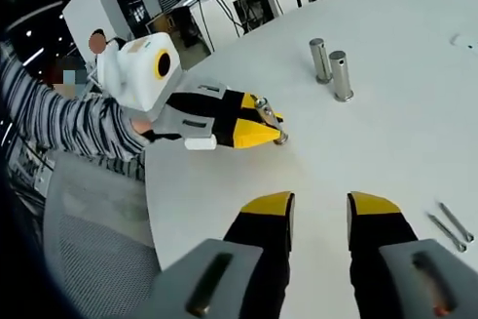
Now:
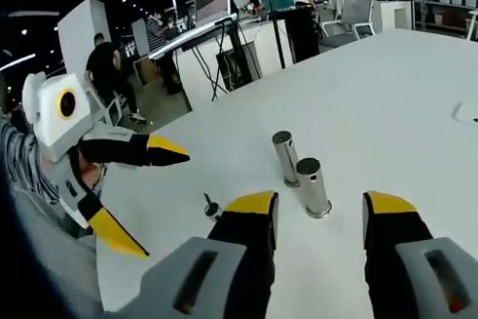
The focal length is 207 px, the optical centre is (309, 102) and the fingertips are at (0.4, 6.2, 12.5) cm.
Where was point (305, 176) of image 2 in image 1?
[335, 61]
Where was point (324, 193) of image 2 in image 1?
[348, 82]
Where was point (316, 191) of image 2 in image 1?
[343, 76]
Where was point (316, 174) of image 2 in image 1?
[343, 60]
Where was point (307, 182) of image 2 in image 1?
[336, 67]
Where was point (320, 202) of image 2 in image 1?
[345, 89]
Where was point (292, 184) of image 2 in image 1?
[323, 81]
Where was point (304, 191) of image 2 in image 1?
[333, 81]
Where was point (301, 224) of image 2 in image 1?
[329, 107]
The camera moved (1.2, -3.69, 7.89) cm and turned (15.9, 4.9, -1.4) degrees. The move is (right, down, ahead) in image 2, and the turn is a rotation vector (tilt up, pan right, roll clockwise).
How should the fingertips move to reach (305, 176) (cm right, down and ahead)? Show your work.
Match in image 1: (335, 61)
Lens distortion: too large to triangulate
Depth ≈ 14.8 cm
Right of the camera ≈ -0.3 cm
Down from the camera ≈ 5.5 cm
Offset = (right, down, depth) - fingertips = (-0.3, 5.5, 14.8) - (0.4, 6.2, 12.5) = (-0.7, -0.7, 2.3) cm
Would closing now pinch that exact spot? no
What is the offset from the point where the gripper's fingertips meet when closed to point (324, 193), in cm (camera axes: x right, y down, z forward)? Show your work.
Match in image 1: (348, 82)
Lens distortion: too large to triangulate
Depth ≈ 16.7 cm
Right of the camera ≈ 1.3 cm
Down from the camera ≈ 7.9 cm
Offset = (right, down, depth) - fingertips = (1.3, 7.9, 16.7) - (0.4, 6.2, 12.5) = (0.9, 1.7, 4.2) cm
Would closing now pinch that exact spot? no
